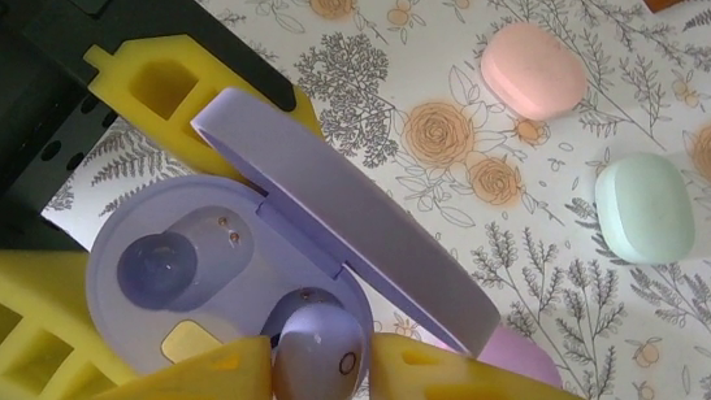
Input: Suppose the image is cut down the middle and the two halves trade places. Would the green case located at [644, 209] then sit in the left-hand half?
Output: yes
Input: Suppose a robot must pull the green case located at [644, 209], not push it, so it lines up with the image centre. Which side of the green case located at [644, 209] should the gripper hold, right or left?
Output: left
